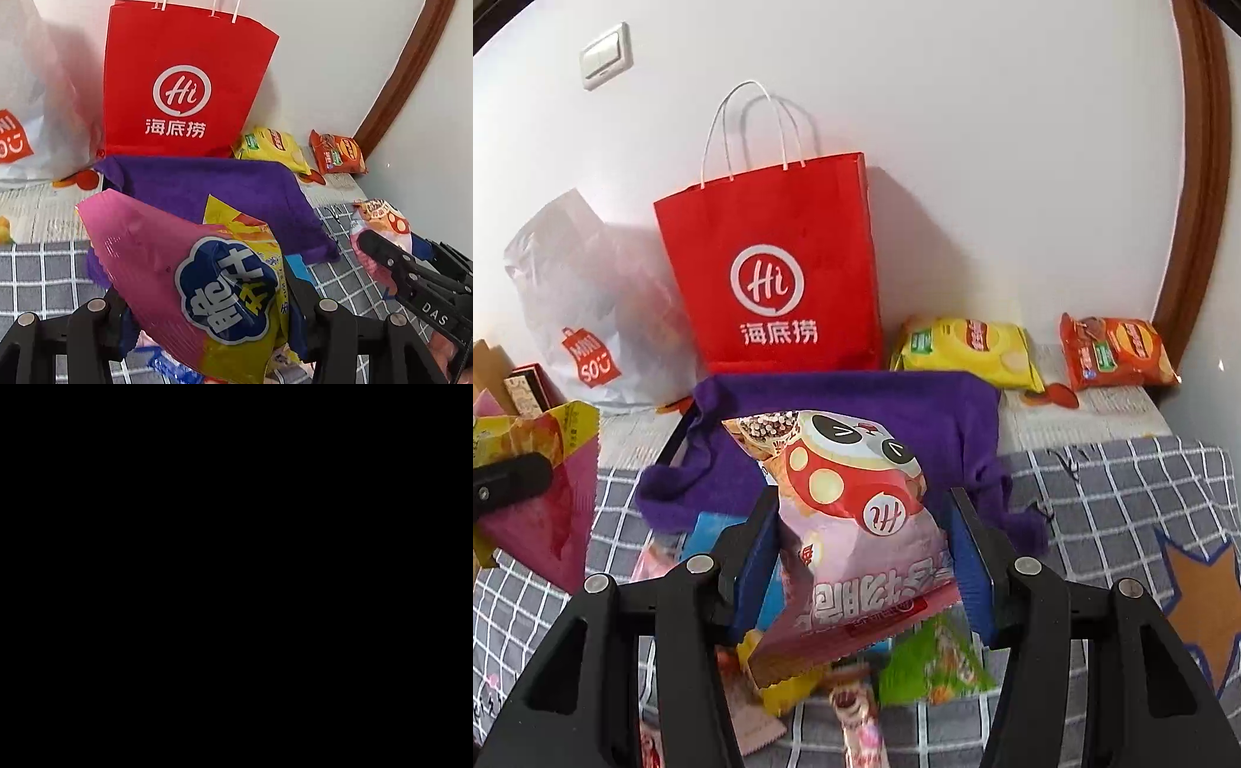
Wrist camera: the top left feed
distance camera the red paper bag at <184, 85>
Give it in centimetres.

Around 32.6 cm

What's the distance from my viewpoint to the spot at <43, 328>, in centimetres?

Around 5.6 cm

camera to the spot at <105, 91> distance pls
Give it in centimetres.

Around 28.9 cm

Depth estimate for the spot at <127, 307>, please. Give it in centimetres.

Around 7.4 cm

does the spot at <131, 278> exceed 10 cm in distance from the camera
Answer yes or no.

No

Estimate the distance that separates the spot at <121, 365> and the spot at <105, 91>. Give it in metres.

Around 0.343 m

